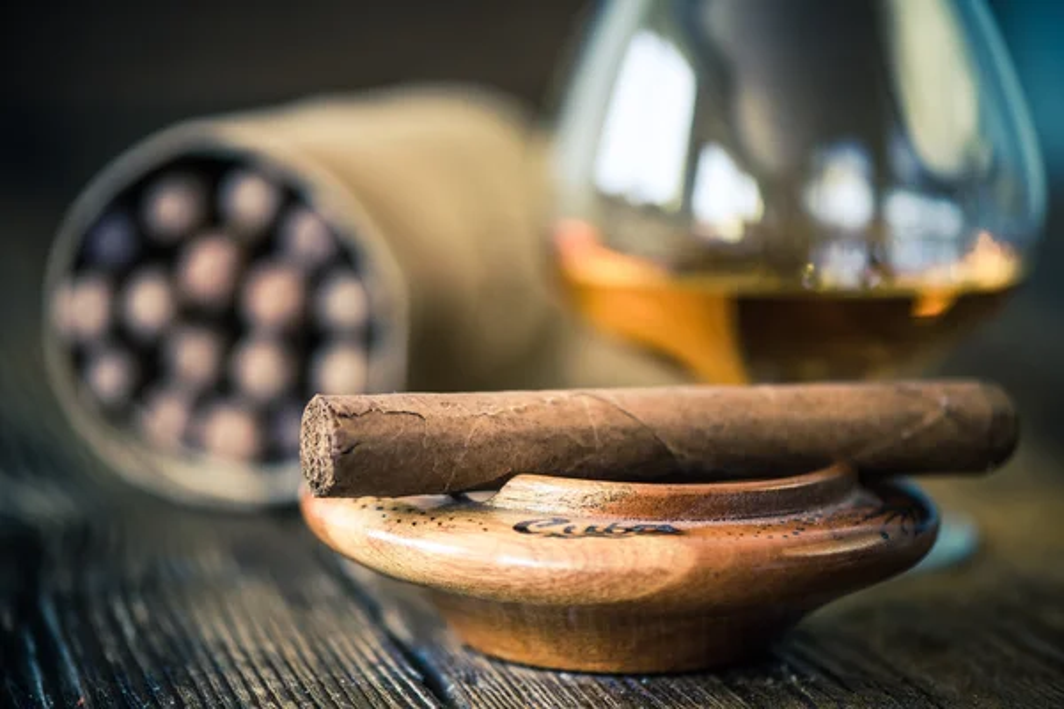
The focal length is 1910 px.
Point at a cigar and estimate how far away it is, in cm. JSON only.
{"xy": [653, 435], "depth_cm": 33.7}
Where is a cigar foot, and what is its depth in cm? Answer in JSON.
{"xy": [318, 445], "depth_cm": 31.6}
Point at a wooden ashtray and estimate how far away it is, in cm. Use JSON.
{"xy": [632, 562], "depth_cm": 30.4}
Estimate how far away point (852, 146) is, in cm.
44.3
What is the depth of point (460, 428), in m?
0.325
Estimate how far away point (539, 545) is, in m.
0.306
